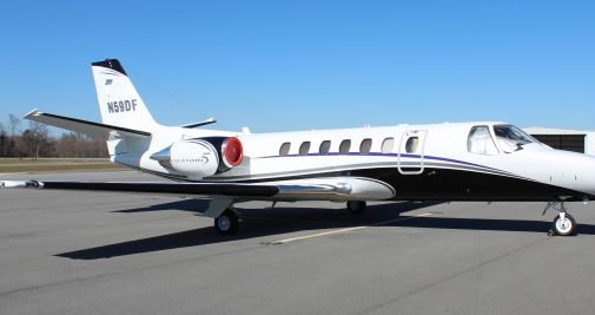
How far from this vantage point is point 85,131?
1571cm

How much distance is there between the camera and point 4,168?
56923 mm

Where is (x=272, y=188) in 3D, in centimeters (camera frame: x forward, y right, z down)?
(1209, -53, 65)

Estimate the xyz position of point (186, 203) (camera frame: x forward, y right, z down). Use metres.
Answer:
(20.38, -3.95, 1.64)

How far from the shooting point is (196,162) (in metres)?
15.5

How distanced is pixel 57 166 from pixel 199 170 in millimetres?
49142

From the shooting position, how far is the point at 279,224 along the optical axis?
14.1 metres

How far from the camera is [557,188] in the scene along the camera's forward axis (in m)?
10.9

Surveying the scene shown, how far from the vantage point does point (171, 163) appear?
1597 centimetres

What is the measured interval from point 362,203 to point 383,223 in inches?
72.7

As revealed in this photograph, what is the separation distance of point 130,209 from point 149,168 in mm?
2295

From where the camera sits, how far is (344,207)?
18482 millimetres

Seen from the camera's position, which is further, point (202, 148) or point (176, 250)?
point (202, 148)

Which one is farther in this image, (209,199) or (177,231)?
(209,199)

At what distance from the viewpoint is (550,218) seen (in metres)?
14.8

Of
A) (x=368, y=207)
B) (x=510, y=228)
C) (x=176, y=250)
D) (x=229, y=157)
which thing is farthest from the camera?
(x=368, y=207)

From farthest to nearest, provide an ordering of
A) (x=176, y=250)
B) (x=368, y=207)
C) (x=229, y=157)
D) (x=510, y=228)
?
(x=368, y=207) > (x=229, y=157) > (x=510, y=228) > (x=176, y=250)

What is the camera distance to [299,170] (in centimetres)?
1425

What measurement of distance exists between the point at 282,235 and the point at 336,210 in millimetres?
5327

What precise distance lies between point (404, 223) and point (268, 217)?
12.9ft

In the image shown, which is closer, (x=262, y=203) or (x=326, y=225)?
(x=326, y=225)

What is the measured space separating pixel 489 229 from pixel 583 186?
2.51m

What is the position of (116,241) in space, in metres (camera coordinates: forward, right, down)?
(11.69, -3.70, 1.71)
